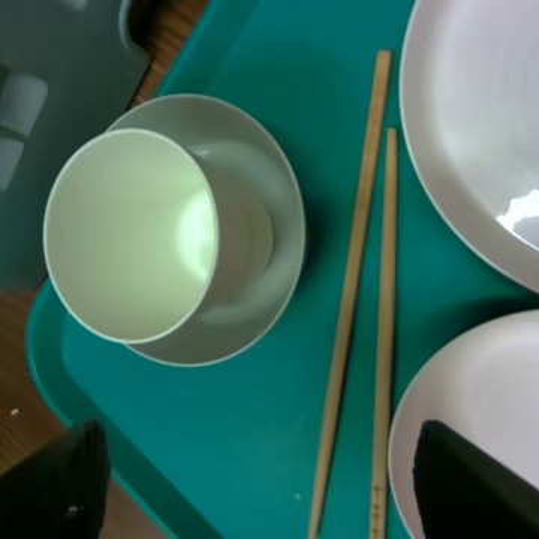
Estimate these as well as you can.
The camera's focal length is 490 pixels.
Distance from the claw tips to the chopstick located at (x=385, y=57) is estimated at 0.19 m.
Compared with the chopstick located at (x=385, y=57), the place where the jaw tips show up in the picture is lower.
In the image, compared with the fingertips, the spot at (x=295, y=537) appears lower.
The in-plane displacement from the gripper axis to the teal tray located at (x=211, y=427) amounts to 0.03 m left and 0.12 m down.
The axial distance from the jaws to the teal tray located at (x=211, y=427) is 0.14 m.
